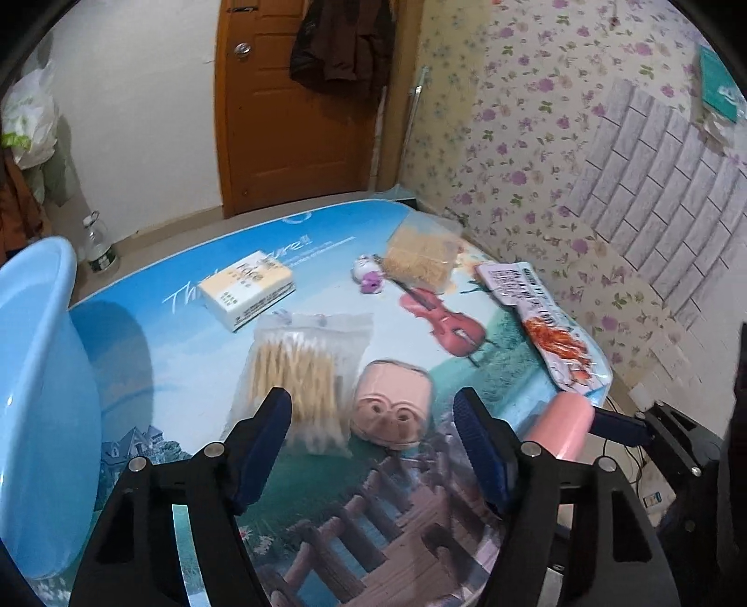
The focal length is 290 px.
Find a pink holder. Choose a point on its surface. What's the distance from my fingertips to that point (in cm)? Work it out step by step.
Where the fingertips would meet: pixel (372, 390), depth ≈ 13.1 cm
Pink holder: pixel (395, 392), depth ≈ 14.2 cm
Ahead = object depth - fingertip depth = 14.2 - 13.1 = 1.1 cm
Right of the fingertips ≈ 1.2 cm
Down from the fingertips ≈ 0.4 cm
Distance = √(ahead² + right² + down²) = √(1.1² + 1.2² + 0.4²) = 1.7 cm
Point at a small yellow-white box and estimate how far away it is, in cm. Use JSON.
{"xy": [237, 293], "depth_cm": 18.5}
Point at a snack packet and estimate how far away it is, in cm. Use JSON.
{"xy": [577, 363], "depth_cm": 18.7}
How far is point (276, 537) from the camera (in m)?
0.103
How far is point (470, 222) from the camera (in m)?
1.287
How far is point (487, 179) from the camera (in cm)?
110.7
